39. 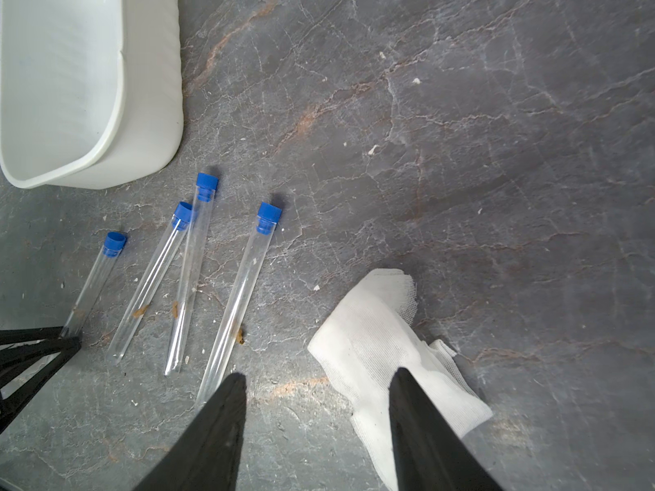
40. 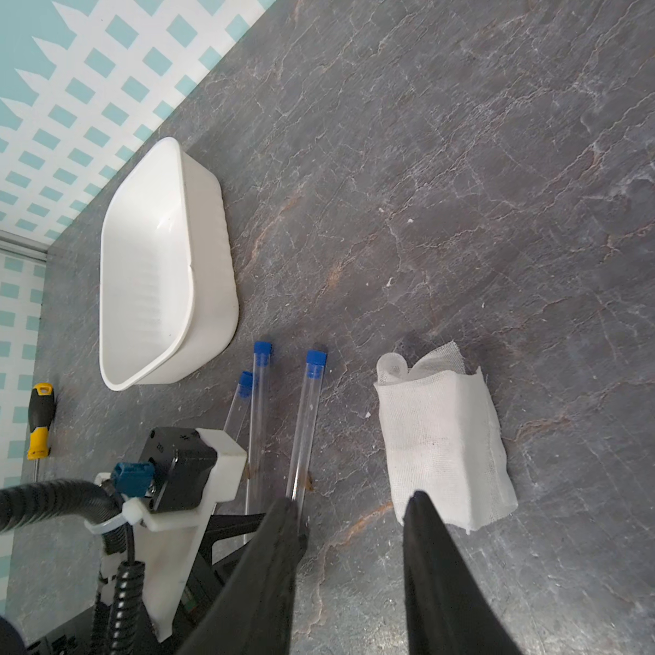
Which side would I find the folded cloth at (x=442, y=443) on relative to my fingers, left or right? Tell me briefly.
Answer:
Right, I think.
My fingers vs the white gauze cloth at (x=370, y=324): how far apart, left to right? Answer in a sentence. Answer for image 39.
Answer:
It's 29 millimetres to the right.
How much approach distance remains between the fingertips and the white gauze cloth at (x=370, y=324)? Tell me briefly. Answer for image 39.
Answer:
Around 51 millimetres forward.
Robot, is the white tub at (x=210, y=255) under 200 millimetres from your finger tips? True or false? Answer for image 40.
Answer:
false
